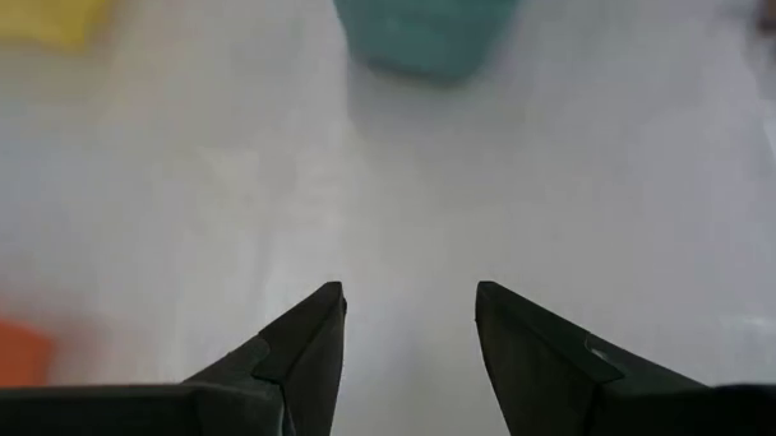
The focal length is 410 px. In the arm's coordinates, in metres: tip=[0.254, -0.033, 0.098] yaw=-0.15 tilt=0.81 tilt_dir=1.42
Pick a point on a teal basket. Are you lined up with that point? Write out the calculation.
Teal basket: pixel (425, 36)
Spot straight below the gripper: (394, 357)
Gap right in the image ≈ 0.018 m
Gap up in the image ≈ 0.148 m
Image right, in the arm's axes = (cos(yaw), sin(yaw)) = (cos(-0.15), sin(-0.15)) = (0.989, -0.149)
Image up, in the arm's axes = (-sin(yaw), cos(yaw)) = (0.149, 0.989)
Move = gap right × image right + gap up × image up = 0.018 × (0.989, -0.149) + 0.148 × (0.149, 0.989) = (0.040, 0.144) m
Goal = tip + move = (0.254, -0.033) + (0.040, 0.144) = (0.294, 0.111) m
Distance to move = √(0.040² + 0.144²) = 0.149 m
Lined up (within 0.02 m)? 0.149 ≥ 0.02, so no
